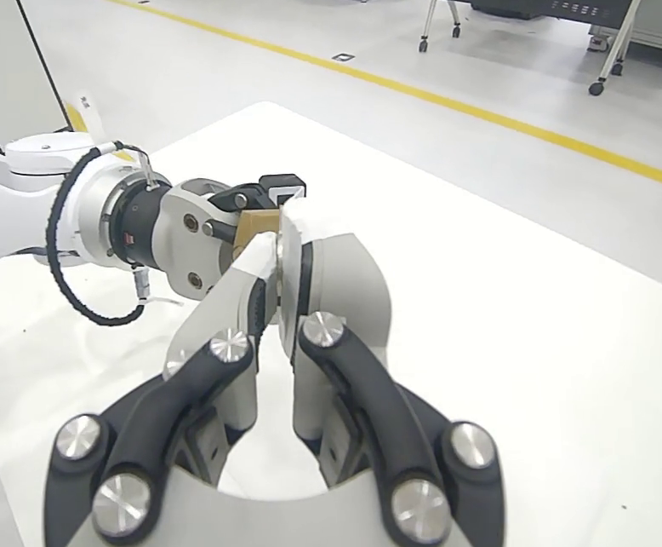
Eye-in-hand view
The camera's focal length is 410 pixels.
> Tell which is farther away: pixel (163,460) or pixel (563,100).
pixel (563,100)
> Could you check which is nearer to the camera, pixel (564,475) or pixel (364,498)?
pixel (364,498)
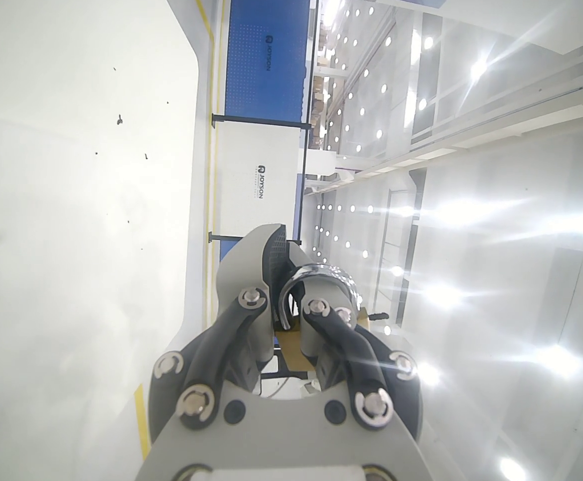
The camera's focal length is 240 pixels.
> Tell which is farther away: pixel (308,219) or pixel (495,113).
pixel (308,219)
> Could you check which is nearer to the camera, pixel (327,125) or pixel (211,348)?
pixel (211,348)
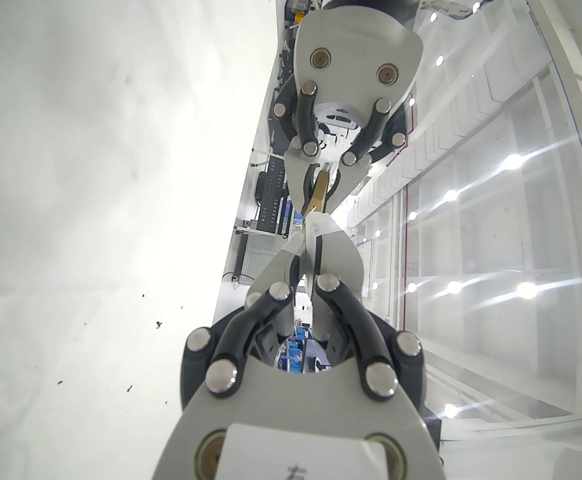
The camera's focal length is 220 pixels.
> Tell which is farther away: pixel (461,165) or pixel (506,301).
pixel (461,165)
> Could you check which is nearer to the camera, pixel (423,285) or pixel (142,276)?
pixel (142,276)
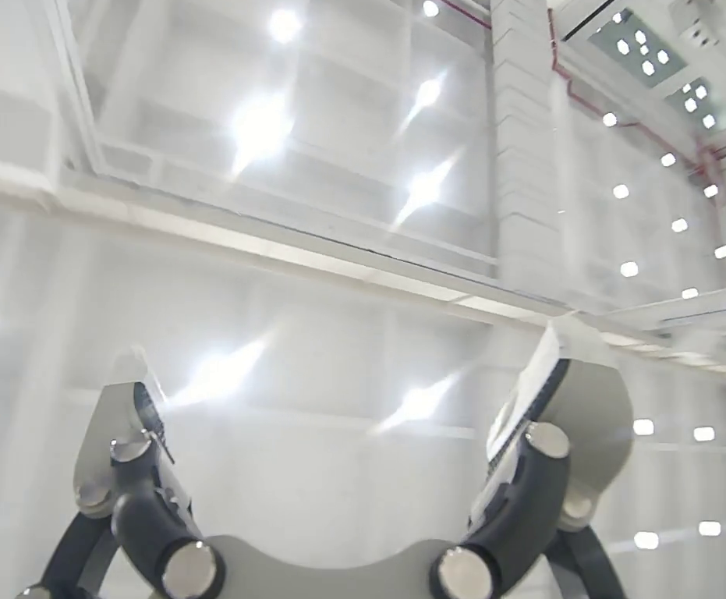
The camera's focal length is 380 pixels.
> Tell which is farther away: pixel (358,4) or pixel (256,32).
pixel (358,4)
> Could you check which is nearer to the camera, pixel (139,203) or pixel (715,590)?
pixel (139,203)
